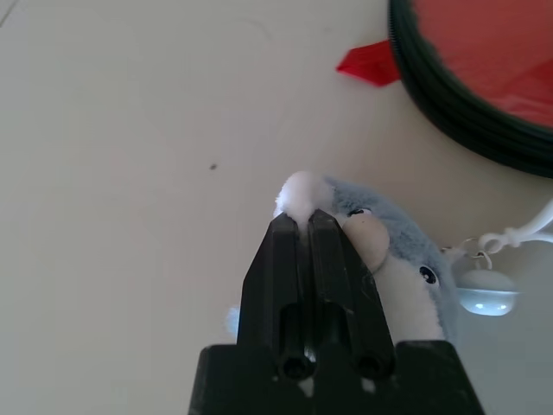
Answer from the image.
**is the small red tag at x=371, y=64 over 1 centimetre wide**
Yep

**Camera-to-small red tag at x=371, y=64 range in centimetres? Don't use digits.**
Nineteen centimetres

